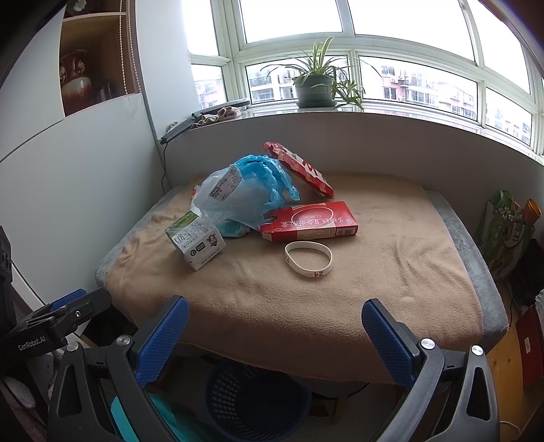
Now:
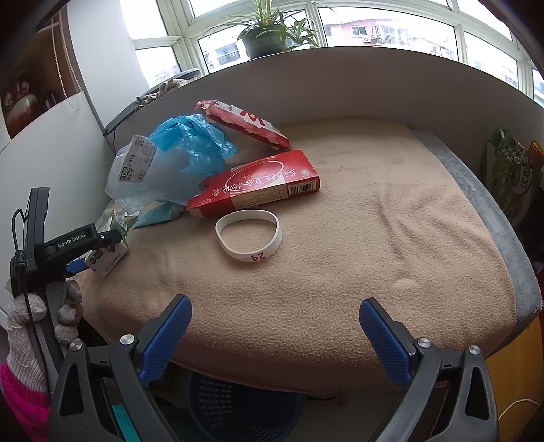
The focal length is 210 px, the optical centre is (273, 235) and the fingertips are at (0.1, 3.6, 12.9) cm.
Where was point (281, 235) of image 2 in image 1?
[332, 262]
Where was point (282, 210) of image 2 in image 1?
[331, 245]
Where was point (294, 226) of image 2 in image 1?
[340, 258]
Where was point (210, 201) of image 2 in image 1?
[281, 230]
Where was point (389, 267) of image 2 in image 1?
[398, 289]
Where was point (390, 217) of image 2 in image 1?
[402, 258]
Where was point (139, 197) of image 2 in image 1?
[217, 213]
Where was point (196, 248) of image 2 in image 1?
[267, 262]
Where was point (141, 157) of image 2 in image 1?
[230, 182]
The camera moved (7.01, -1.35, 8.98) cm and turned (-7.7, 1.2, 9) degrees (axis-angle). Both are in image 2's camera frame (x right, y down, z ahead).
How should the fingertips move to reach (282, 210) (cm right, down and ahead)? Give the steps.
In image 1: (331, 245)
Lens distortion: small
Corrected for the turn = (331, 245) rotated by (7.7, -1.2, -9) degrees = (325, 208)
Disparity in x = 325 − 282 = 43 px
Pixels from centre = 325 − 273 = 52 px
Depth = (focal length × move right − pixels from centre × move ahead) ÷ disparity = (210 × 7.01 − 52 × 8.98) ÷ 43 = (1472.1 − 466.96) ÷ 43 = 1005.14 ÷ 43 = 23.4 cm
Right of the camera = (x − centre x) × depth ÷ focal length = (282 − 273) × 23.4 ÷ 210 = 1.0 cm
Down from the camera = (y − centre y) × depth ÷ focal length = (210 − 235) × 23.4 ÷ 210 = -2.8 cm
Offset = (right, down, depth) − fingertips = (1.0, -2.8, 23.4) − (0.1, 3.6, 12.9) = (0.9, -6.4, 10.5) cm
Is that point where the fingertips would close? no
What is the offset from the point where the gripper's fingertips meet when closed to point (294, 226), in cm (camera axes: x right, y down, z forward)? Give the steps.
In image 1: (340, 258)
Lens distortion: too large to triangulate
Depth by eye ≈ 20.2 cm
Right of the camera = (x − centre x) × depth ÷ focal length = (294 − 273) × 20.2 ÷ 210 = 2.0 cm
Down from the camera = (y − centre y) × depth ÷ focal length = (226 − 235) × 20.2 ÷ 210 = -0.9 cm
Offset = (right, down, depth) − fingertips = (2.0, -0.9, 20.2) − (0.1, 3.6, 12.9) = (1.9, -4.5, 7.3) cm
Is that point where the fingertips would close? no
